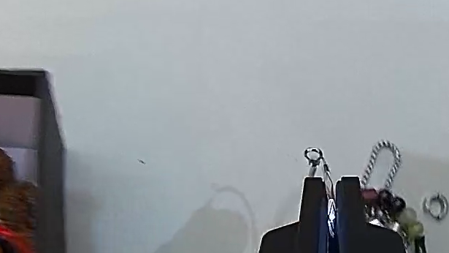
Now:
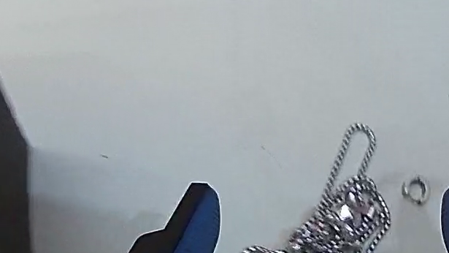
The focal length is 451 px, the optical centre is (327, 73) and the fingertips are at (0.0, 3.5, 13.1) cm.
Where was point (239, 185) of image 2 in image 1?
[267, 193]
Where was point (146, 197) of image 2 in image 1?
[179, 202]
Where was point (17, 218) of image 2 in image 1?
[57, 221]
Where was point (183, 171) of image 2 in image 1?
[211, 176]
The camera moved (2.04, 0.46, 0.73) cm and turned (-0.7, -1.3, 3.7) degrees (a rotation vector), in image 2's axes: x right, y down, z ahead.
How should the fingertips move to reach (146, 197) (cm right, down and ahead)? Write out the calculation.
Same point in image 1: (179, 202)
Lens distortion: too large to triangulate
Depth by eye ≈ 16.0 cm
Right of the camera ≈ -7.0 cm
Down from the camera ≈ 4.8 cm
Offset = (right, down, depth) - fingertips = (-7.0, 4.8, 16.0) - (0.0, 3.5, 13.1) = (-7.0, 1.3, 2.9) cm
Would the fingertips close on that exact spot? no
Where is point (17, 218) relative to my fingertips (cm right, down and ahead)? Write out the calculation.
Same point in image 1: (57, 221)
Lens distortion: too large to triangulate
Depth by eye ≈ 12.0 cm
Right of the camera ≈ -10.5 cm
Down from the camera ≈ 4.9 cm
Offset = (right, down, depth) - fingertips = (-10.5, 4.9, 12.0) - (0.0, 3.5, 13.1) = (-10.5, 1.4, -1.1) cm
Would the fingertips close on that exact spot? no
